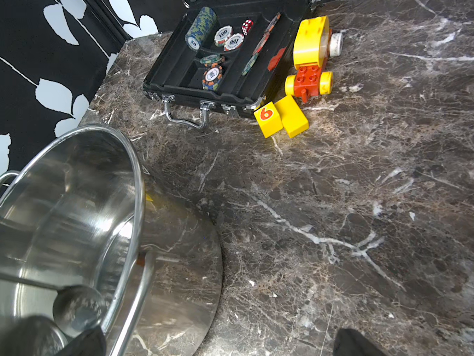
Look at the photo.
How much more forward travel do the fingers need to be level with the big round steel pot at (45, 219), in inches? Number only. 8.4
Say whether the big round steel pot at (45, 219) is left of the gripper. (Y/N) Y
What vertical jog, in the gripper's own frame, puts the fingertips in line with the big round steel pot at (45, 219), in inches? down: 2.9
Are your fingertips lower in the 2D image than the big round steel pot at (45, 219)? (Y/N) Y
